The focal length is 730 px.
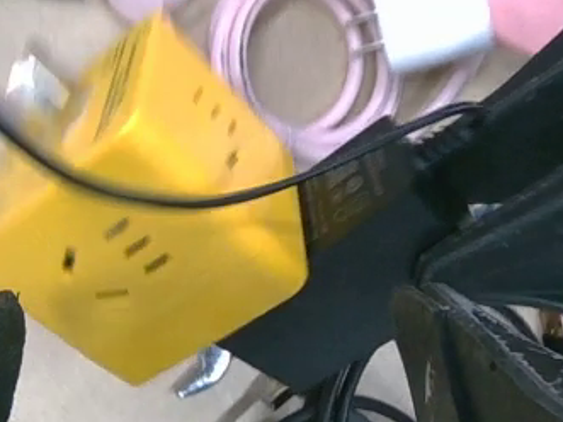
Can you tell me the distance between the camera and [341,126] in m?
0.310

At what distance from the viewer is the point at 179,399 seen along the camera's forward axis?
0.295m

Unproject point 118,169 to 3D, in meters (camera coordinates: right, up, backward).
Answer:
(-0.032, 0.008, -0.143)

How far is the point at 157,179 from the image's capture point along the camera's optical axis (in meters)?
0.145

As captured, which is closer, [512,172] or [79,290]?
[79,290]

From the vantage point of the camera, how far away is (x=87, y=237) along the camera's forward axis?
0.502 ft

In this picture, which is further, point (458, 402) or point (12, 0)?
point (12, 0)

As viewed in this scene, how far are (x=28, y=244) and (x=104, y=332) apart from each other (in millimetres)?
29

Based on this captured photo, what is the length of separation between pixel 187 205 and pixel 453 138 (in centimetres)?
8.4

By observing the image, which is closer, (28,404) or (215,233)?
(215,233)

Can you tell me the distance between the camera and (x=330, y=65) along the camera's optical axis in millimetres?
316

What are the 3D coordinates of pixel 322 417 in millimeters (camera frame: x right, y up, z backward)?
(15, -79, -285)

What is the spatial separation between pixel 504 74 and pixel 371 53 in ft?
0.227

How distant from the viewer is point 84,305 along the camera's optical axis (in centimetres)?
16.2

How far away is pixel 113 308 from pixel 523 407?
0.315ft

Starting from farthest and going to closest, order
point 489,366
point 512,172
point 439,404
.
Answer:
point 512,172 → point 439,404 → point 489,366

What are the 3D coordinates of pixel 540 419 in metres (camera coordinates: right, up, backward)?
(0.032, -0.026, -0.092)

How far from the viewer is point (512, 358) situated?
0.353 ft

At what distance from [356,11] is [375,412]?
0.567 ft

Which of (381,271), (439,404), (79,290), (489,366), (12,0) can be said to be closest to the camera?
(489,366)

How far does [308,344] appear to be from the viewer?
0.201 meters

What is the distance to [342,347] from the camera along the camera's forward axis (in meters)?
0.203

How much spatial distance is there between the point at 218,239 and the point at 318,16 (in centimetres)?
18.5
